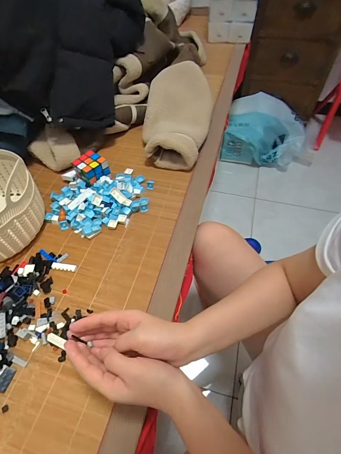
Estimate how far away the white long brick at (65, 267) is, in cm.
49.8
